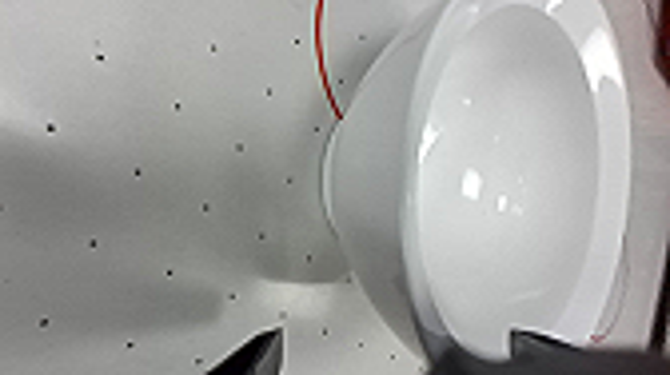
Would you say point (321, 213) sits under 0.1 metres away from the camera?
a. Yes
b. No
b.
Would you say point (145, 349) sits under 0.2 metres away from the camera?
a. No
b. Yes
b.
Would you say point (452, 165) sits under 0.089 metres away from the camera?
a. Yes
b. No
b.
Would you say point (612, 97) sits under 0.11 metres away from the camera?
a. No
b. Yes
a.
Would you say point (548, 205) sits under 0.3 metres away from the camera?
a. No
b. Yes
b.
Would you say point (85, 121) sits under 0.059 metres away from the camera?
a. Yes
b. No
b.
